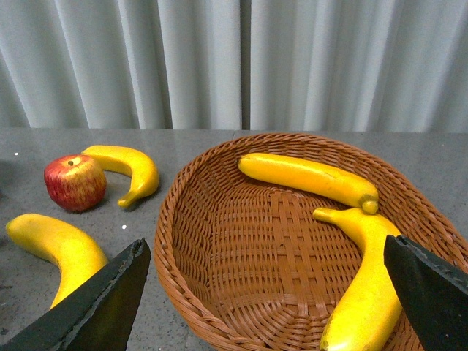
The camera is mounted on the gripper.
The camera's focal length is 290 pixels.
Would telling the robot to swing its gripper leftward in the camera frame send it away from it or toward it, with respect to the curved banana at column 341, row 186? away from it
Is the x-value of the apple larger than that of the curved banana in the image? no
